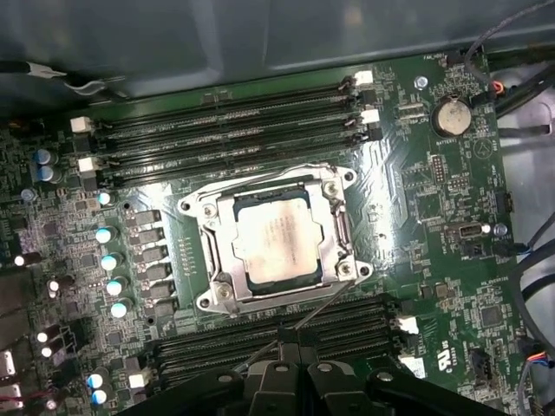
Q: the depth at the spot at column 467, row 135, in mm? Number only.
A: 206
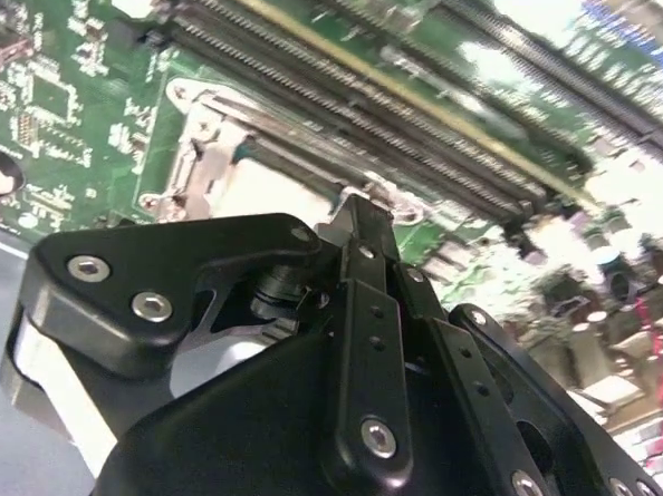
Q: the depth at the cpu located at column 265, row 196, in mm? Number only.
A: 169
